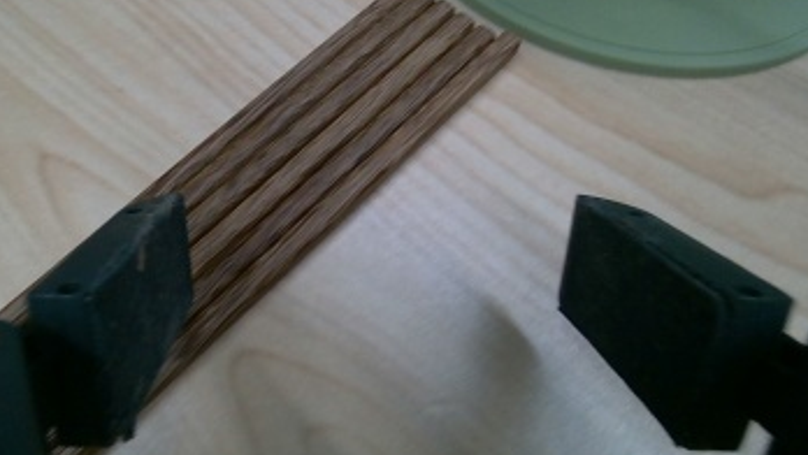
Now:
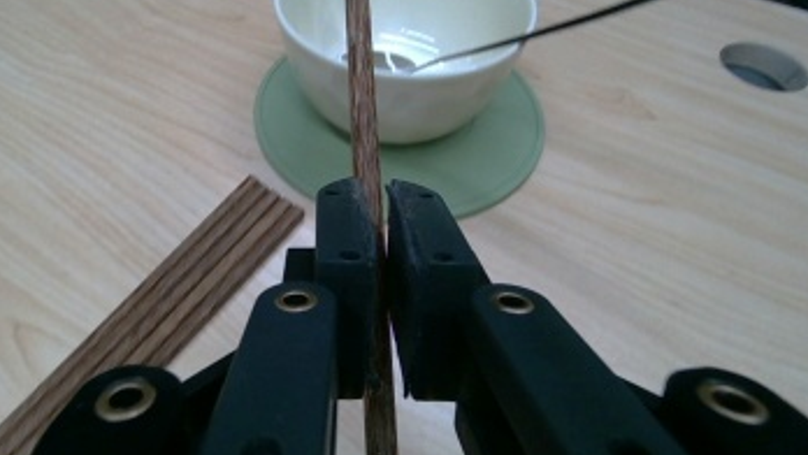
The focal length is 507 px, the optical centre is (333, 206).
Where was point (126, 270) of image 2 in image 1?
[212, 93]
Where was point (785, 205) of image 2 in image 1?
out of view
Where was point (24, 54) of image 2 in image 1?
out of view
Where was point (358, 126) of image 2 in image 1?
moved
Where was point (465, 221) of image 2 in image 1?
[745, 79]
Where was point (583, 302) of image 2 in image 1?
out of view
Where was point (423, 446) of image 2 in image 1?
hidden
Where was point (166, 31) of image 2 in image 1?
out of view
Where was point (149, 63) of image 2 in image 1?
out of view
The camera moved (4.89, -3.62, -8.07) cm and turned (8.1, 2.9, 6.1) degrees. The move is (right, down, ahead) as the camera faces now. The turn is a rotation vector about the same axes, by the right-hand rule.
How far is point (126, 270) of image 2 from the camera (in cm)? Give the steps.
In image 1: (212, 93)
Lens distortion: small
Without the rotation = (212, 93) rotated by (-8.1, -2.9, -6.1) degrees = (180, 180)
Shift in y = 180 - 270 = -90 px
Pixels from centre = 180 - 206 = -26 px
Depth = (focal length * move down - pixels from centre * move ahead) / shift = (507 * (-3.62) - (-26) * (-8.07)) / (-90) = (-1835.34 - 209.82) / (-90) = -2045.16 / (-90) = 22.7 cm
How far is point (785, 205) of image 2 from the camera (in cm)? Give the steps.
In image 1: out of view, so can't triangulate
Depth by eye ~ 24.9 cm
